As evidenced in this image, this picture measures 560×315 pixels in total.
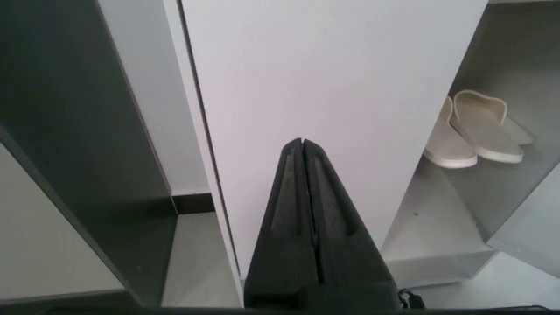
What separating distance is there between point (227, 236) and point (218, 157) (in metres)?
0.146

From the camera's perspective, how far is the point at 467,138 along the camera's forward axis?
411 millimetres

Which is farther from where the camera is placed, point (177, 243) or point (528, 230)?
point (177, 243)

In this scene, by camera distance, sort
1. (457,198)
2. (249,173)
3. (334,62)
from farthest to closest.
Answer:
(457,198) > (249,173) > (334,62)

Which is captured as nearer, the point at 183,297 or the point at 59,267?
the point at 59,267

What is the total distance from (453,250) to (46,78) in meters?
0.653

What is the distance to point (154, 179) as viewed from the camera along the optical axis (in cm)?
60.0

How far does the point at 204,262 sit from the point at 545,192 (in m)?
0.625

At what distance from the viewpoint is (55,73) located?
0.327 metres

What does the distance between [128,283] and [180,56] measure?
401mm

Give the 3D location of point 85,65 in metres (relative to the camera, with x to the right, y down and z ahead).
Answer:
(-0.253, -0.126, 0.385)

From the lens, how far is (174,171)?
25.95 inches

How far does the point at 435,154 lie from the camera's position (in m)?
0.389

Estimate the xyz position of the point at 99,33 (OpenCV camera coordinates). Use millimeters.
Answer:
(-257, -184, 422)

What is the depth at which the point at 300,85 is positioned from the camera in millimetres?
259

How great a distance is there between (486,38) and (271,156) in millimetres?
476

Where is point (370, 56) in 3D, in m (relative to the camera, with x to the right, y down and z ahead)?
(0.080, -0.089, 0.248)

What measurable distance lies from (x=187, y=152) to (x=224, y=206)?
0.980 ft

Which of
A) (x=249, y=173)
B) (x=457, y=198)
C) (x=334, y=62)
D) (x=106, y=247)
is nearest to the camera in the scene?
(x=334, y=62)

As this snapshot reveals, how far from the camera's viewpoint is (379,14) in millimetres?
225

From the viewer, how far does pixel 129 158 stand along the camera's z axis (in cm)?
49.2

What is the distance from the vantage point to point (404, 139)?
316 mm

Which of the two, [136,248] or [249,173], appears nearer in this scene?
[249,173]
